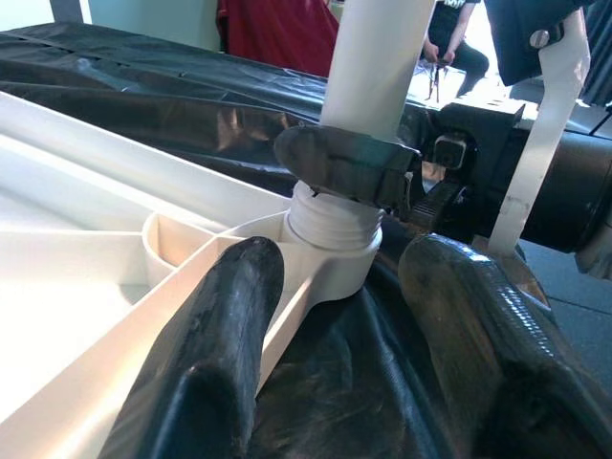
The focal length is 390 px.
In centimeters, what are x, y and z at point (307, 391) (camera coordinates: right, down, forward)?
(-0.2, 6.8, 15.4)

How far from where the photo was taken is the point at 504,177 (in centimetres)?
14.3

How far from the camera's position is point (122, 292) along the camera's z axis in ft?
0.57

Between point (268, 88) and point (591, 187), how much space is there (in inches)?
16.64

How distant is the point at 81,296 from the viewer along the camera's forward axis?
16.8 cm

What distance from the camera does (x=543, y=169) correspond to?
128 mm

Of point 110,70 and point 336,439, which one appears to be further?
point 110,70

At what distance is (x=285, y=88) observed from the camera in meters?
0.50

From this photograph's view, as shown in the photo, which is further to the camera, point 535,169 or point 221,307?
point 535,169

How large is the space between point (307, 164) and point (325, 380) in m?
0.09

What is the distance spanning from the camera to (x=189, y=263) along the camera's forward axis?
0.521 feet

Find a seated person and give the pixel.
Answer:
(459,38)

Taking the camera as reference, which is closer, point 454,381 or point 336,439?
point 454,381

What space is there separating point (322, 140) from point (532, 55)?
0.251ft

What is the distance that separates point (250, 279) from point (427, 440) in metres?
0.12

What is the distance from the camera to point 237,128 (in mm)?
355

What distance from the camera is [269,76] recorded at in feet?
1.76

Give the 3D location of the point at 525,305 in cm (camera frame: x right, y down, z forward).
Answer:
(3.6, 1.4, 6.4)
